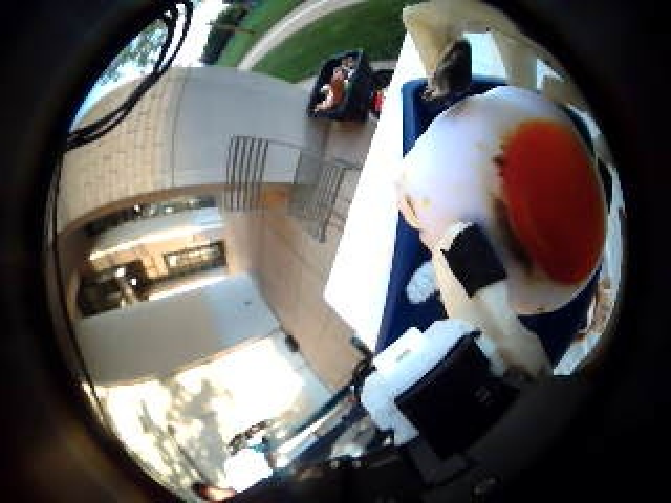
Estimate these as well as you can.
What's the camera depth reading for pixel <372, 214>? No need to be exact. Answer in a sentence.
The depth is 27 cm.
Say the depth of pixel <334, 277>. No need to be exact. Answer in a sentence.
That's 37 cm.
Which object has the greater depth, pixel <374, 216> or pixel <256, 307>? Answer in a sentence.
The farther one is pixel <256, 307>.
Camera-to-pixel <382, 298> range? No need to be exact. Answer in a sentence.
I'd say 29 cm.
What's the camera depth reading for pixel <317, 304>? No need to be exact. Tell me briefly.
Looks like 189 cm.
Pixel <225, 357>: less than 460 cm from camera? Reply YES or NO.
YES.
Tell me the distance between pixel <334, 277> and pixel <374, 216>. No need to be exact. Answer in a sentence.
I get 18 cm.
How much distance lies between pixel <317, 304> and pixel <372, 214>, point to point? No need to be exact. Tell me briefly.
181 cm
